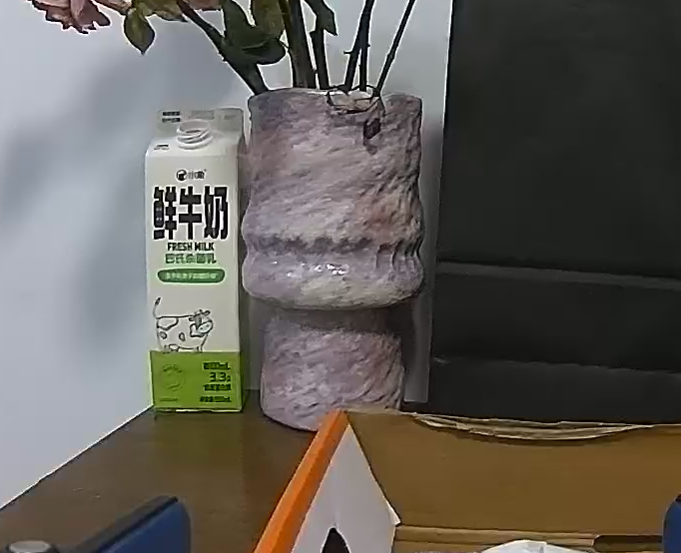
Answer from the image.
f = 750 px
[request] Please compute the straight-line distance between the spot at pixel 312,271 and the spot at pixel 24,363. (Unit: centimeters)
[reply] 41.5
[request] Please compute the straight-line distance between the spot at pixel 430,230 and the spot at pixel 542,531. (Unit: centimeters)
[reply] 26.0
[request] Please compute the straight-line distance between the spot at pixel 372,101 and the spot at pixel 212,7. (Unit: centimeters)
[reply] 15.9
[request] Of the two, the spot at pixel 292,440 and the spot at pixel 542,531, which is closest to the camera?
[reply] spot at pixel 542,531
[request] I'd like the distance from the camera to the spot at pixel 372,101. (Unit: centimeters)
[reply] 49.2
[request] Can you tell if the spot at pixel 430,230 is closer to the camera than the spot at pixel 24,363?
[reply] yes
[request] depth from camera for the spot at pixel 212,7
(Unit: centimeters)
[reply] 54.3
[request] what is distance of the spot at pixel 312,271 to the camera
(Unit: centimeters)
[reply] 50.9
